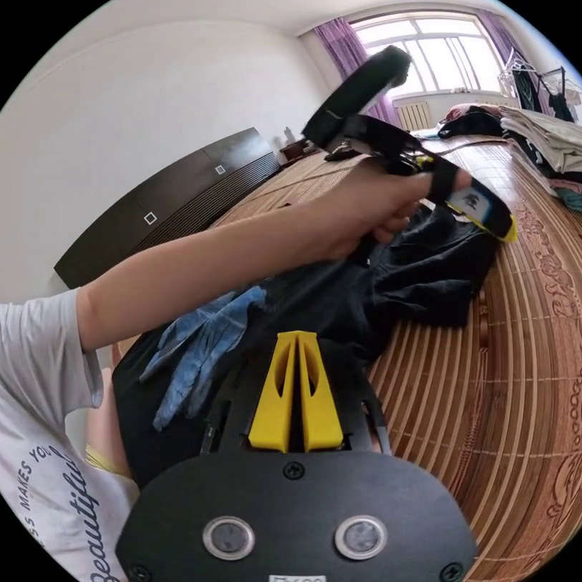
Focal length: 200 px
### depth of point (393, 260)
Reply in plain English.
Close to 0.240 m.

### Does point (156, 237) appear closer to the camera than point (322, 397) in this picture? Write 1 for yes and 0 for no.
0

### What's the camera-distance offset of point (241, 180) beyond point (202, 185)? Reply in plain English.
Point (241, 180) is farther by 0.236 m.

